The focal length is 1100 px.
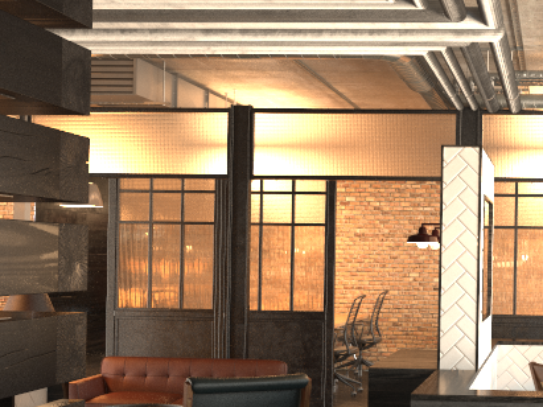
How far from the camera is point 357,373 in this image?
44.9ft

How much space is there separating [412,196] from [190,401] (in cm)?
839

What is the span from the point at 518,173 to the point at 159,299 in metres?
3.81

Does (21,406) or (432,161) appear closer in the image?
(21,406)

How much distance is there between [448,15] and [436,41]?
77 cm

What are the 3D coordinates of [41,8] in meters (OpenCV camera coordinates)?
(-0.90, -0.79, 4.79)

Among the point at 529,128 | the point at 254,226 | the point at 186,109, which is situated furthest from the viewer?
the point at 254,226

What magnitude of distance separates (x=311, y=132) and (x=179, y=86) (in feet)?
4.67

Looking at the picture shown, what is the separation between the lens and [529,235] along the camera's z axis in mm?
10078

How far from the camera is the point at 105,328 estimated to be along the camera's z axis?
17.5m

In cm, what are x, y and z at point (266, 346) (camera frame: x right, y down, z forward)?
(-2, 137, 1066)

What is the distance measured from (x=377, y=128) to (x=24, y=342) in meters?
5.37

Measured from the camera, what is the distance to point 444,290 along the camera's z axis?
6.21 metres

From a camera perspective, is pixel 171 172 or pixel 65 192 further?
pixel 171 172

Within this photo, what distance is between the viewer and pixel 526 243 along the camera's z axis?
10.1 metres

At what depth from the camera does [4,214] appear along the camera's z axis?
15478mm

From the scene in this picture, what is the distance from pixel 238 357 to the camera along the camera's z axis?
963cm

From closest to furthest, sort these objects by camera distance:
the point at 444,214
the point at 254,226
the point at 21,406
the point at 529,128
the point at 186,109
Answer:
the point at 21,406 < the point at 444,214 < the point at 529,128 < the point at 186,109 < the point at 254,226

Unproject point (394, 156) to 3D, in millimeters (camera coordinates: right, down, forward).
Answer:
(1059, -402, 9385)

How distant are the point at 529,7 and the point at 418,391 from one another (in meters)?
3.02

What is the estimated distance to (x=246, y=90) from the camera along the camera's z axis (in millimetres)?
11240

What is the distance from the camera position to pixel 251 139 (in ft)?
31.8

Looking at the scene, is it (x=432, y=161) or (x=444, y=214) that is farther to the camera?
(x=432, y=161)
